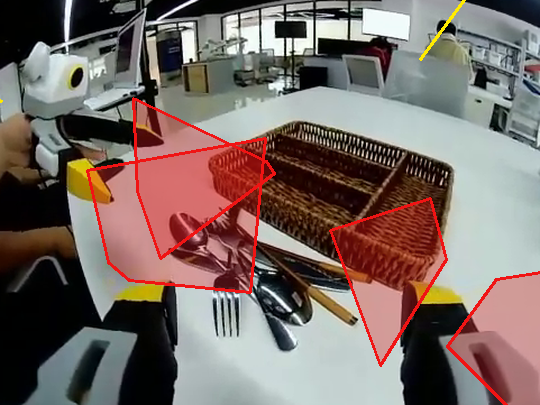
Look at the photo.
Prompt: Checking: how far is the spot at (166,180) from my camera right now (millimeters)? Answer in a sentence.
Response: The picture puts the spot at (166,180) at a depth of 431 mm.

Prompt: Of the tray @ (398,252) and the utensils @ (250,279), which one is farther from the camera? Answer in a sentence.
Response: Of the two, the utensils @ (250,279) and the tray @ (398,252), the farther is the utensils.

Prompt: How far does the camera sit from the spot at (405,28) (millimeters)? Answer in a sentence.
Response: The spot at (405,28) has a depth from the camera of 1894 mm.

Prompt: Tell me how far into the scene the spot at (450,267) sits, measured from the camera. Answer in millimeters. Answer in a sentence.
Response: In camera coordinates, the spot at (450,267) has a depth of 224 mm.

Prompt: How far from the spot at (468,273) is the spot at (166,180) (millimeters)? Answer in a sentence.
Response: The direct distance between the spot at (166,180) and the spot at (468,273) works out to 516 mm.

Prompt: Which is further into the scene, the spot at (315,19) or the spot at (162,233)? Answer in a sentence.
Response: Between the spot at (162,233) and the spot at (315,19), the one that lies farther from the camera is the spot at (315,19).

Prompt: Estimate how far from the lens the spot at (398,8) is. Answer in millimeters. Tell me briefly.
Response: The scene depth at the spot at (398,8) is 2866 mm.

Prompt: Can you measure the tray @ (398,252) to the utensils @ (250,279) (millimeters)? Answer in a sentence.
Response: The actual distance between the tray @ (398,252) and the utensils @ (250,279) is close to 154 mm.

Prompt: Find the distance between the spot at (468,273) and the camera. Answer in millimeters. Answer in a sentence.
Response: The estimated depth of the spot at (468,273) from the camera is 210 mm.

